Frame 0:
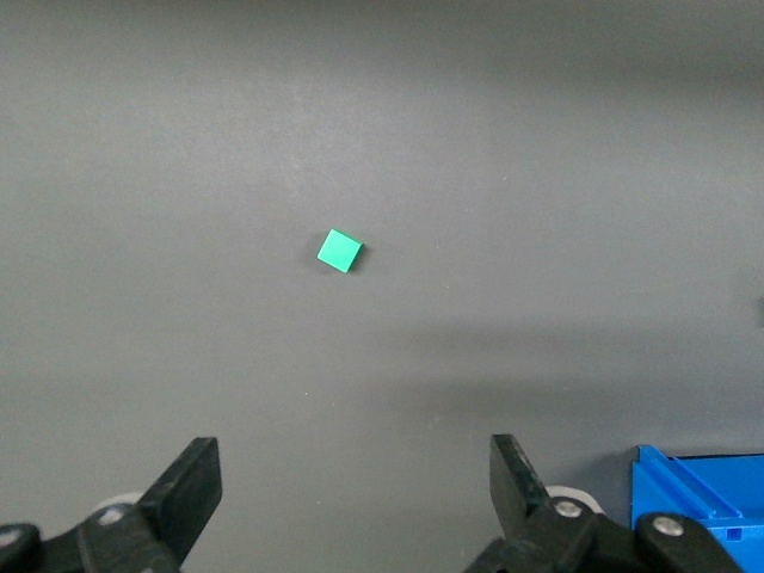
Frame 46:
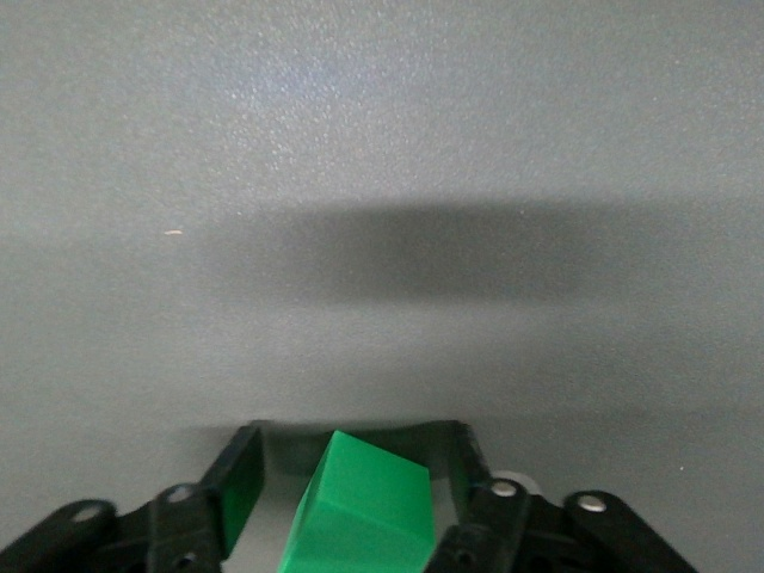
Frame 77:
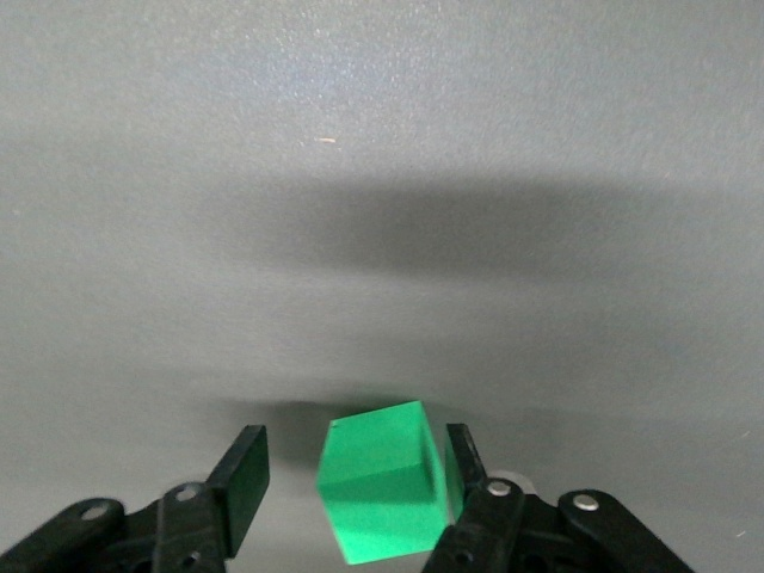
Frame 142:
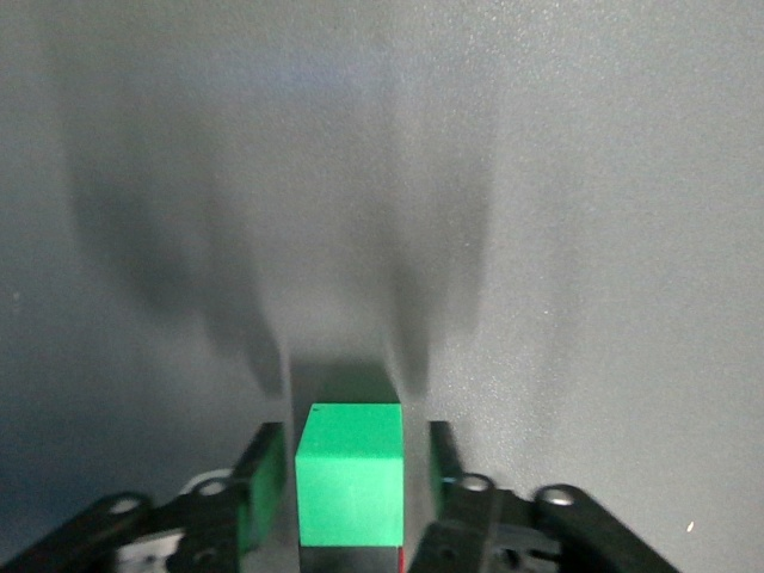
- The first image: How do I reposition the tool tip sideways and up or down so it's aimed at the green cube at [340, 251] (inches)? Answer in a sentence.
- For a straight-on approach to the green cube at [340, 251], shift the end effector 1.5 inches left and 3.0 inches up.
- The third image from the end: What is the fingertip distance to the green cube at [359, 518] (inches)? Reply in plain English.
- Straight-line range from the fingertips to the green cube at [359, 518]: 1.7 inches.
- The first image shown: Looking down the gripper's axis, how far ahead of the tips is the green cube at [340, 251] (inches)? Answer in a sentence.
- Projected onto the approach axis, the distance from the fingertips to the green cube at [340, 251] comes to 13.7 inches.
